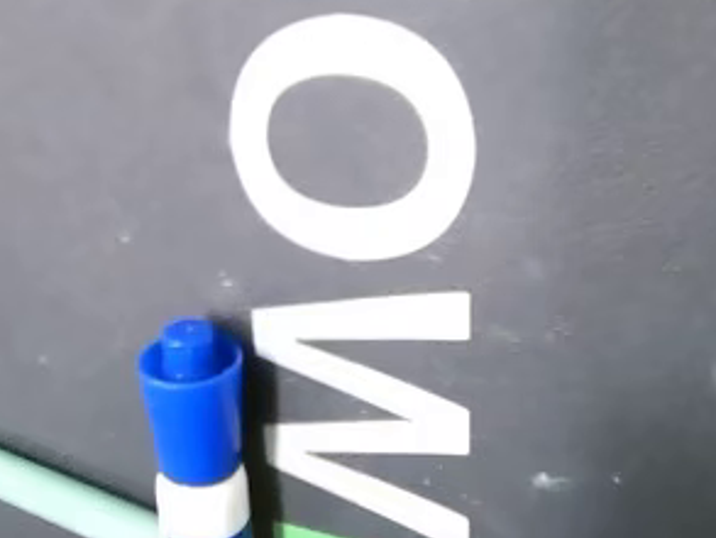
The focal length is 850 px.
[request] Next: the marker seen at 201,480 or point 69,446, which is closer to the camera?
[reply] The marker seen at 201,480 is closest.
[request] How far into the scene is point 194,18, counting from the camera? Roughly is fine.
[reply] Approximately 0.13 meters.
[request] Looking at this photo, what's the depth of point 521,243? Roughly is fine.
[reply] 0.13 meters.
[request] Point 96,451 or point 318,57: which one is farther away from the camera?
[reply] I think point 96,451.
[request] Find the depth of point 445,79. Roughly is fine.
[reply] About 0.12 meters.
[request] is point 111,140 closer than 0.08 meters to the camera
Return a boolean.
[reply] False
